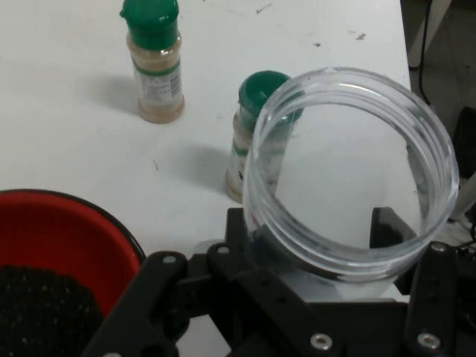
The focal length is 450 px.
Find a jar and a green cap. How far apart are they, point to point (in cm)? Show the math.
Jar: at (154, 41), depth ≈ 29.9 cm
Green cap: at (151, 18), depth ≈ 28.7 cm
Gap across the image ≈ 1.0 cm
Depth gap = 29.9 − 28.7 = 1.2 cm
Distance = √(gap across the image² + depth gap²) = √(1.0² + 1.2²) = 1.6 cm
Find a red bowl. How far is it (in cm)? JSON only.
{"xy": [53, 230], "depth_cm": 26.8}
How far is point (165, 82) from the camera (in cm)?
33.3
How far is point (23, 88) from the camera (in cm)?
37.9
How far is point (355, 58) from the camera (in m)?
0.430
